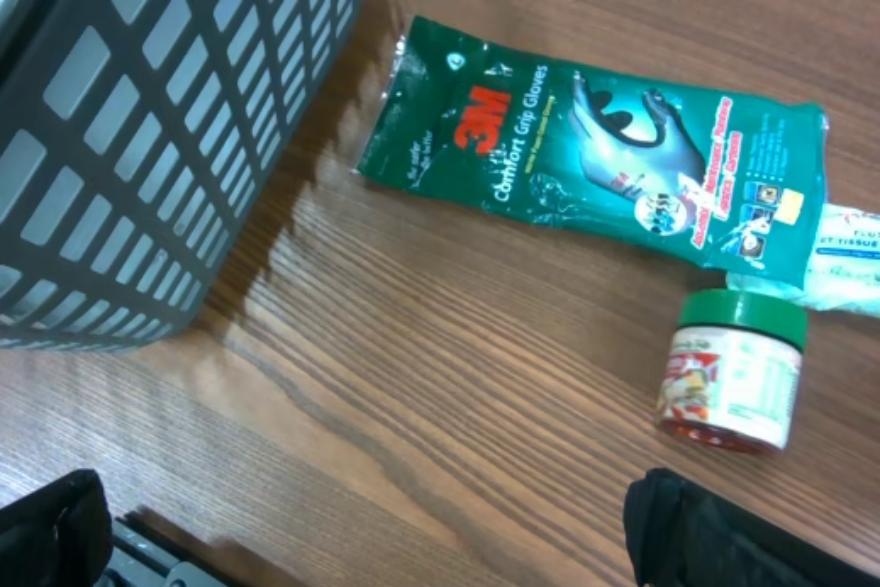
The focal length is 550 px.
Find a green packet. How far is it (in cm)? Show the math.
Position in the image: (667, 167)
Opposite edges: (386, 103), (824, 200)
Size in the image = √((824 − 386)² + (200 − 103)²) = 449 px
Physical size ≈ 29.5 cm
Depth = focal length × physical size ÷ size in the image = 550 × 29.5 ÷ 449 = 36.1 cm
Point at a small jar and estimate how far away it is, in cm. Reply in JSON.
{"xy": [726, 399], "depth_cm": 30.8}
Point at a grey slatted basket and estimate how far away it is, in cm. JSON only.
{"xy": [56, 245], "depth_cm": 18.9}
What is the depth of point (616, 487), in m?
0.354
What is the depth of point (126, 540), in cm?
34.1
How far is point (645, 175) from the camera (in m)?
0.368
